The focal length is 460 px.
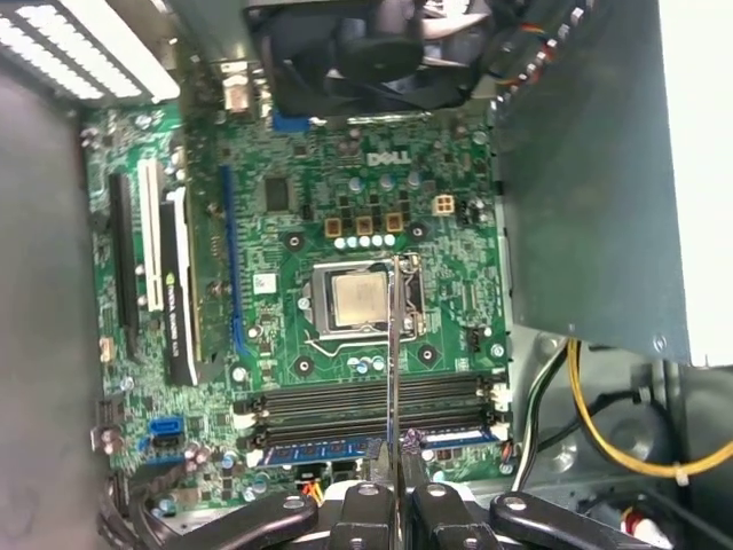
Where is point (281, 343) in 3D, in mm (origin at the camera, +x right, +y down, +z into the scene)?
(-50, 37, 272)

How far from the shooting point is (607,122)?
6.78 inches

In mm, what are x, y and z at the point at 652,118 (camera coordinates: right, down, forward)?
(95, -54, 148)

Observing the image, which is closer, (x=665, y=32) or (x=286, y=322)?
(x=665, y=32)

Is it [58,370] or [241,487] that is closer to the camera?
[58,370]

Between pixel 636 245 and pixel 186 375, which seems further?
pixel 186 375

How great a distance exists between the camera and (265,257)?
10.74 inches

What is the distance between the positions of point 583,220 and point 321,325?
151 millimetres

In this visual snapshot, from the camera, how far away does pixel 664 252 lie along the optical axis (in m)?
0.147

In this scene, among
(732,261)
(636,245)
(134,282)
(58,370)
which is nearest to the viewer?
(732,261)

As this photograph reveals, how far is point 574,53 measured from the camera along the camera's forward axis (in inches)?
7.50

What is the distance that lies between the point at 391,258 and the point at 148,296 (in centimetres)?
14.0

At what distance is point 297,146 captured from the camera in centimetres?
27.4

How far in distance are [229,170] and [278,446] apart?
0.540 ft

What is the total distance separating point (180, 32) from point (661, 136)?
0.198 m

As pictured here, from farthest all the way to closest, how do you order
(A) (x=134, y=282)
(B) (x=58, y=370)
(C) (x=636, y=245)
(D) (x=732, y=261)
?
1. (A) (x=134, y=282)
2. (B) (x=58, y=370)
3. (C) (x=636, y=245)
4. (D) (x=732, y=261)

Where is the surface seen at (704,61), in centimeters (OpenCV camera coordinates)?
(10.6, -6.9, 14.1)

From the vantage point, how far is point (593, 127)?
0.182 metres

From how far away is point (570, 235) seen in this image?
20.9 cm

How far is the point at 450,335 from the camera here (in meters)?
0.277

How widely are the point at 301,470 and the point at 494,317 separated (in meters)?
0.146

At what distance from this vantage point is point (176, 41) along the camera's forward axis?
0.672 ft

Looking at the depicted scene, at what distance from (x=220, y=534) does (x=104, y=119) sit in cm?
26.5
